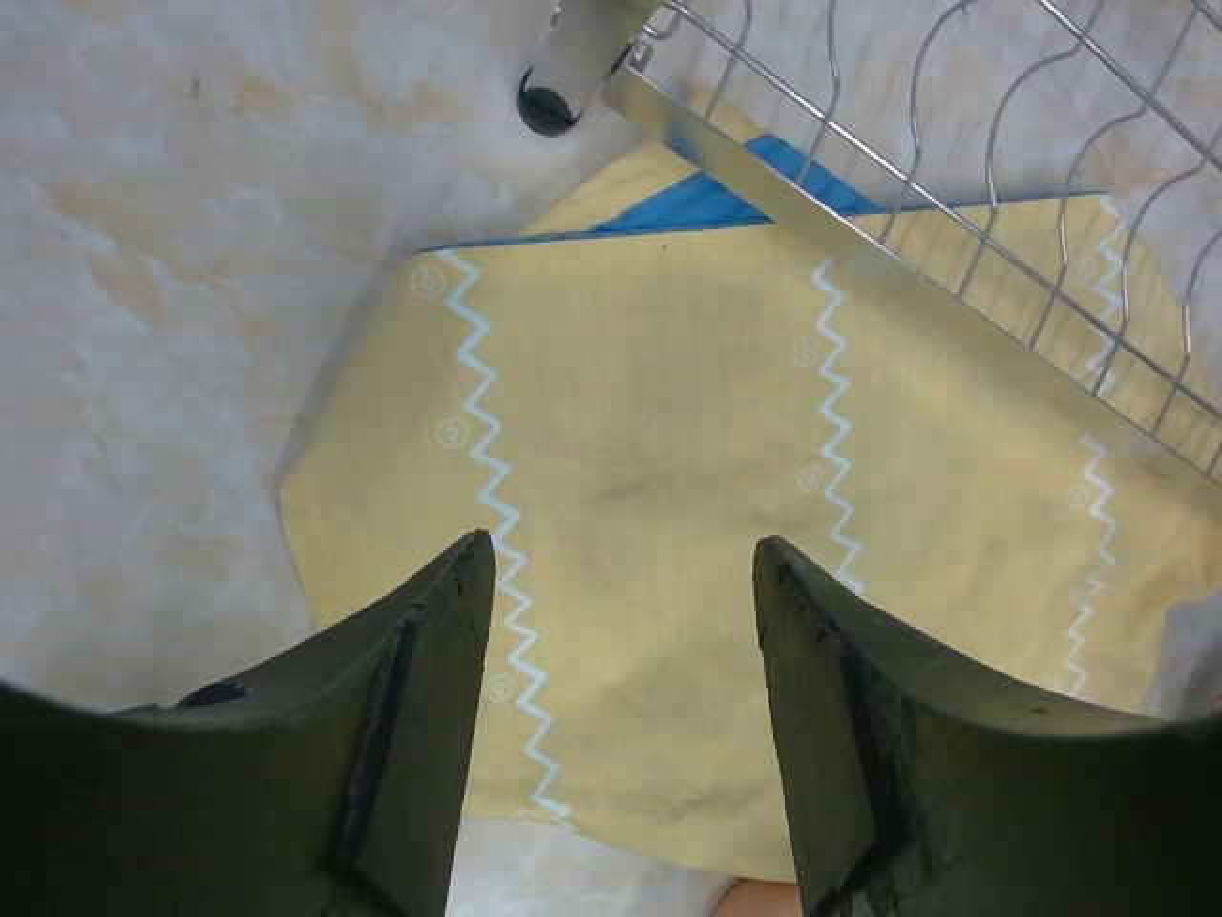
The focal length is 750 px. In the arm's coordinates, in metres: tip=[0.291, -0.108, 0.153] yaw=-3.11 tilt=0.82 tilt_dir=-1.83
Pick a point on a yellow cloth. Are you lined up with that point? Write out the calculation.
Yellow cloth: at (638, 405)
Spot straight below the gripper: (525, 483)
Error right in the image ~ 0.042 m
Error up in the image ~ 0.028 m
Image right, in the arm's axes = (cos(yaw), sin(yaw)) = (cos(-3.11), sin(-3.11)) = (-1.000, -0.032)
Image up, in the arm's axes = (-sin(yaw), cos(yaw)) = (0.032, -1.000)
Move = error right * image right + error up * image up = 0.042 * (-1.000, -0.032) + 0.028 * (0.032, -1.000) = (-0.041, -0.029) m
Target = tip + move = (0.291, -0.108) + (-0.041, -0.029) = (0.250, -0.137) m
Length of the move = sqrt((-0.041)**2 + (-0.029)**2) = 0.050 m
Lined up (within 0.02 m)? 0.050 >= 0.02, so no
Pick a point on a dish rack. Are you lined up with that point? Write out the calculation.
Dish rack: at (1041, 134)
Spot straight below the gripper: (525, 483)
Error right in the image ~ 0.231 m
Error up in the image ~ 0.146 m
Image right, in the arm's axes = (cos(yaw), sin(yaw)) = (cos(-3.11), sin(-3.11)) = (-1.000, -0.032)
Image up, in the arm's axes = (-sin(yaw), cos(yaw)) = (0.032, -1.000)
Move = error right * image right + error up * image up = 0.231 * (-1.000, -0.032) + 0.146 * (0.032, -1.000) = (-0.226, -0.153) m
Target = tip + move = (0.291, -0.108) + (-0.226, -0.153) = (0.065, -0.261) m
Length of the move = sqrt((-0.226)**2 + (-0.153)**2) = 0.273 m
Lined up (within 0.02 m)? 0.273 >= 0.02, so no
